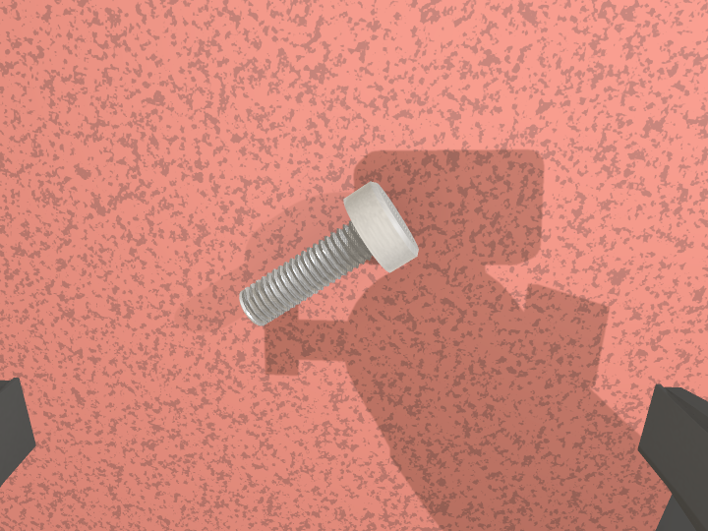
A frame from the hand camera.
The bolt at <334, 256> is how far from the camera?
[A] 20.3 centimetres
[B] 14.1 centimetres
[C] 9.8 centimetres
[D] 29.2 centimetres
[A]
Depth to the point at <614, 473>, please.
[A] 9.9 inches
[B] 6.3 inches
[A]
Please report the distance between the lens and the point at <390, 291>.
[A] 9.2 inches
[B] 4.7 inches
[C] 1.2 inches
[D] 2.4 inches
[A]
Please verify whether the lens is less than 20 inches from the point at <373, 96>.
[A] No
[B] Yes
[B]
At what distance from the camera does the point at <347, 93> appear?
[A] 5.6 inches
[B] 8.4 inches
[B]
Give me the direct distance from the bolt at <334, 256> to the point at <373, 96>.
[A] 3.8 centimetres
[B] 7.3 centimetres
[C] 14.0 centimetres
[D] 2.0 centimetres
[B]
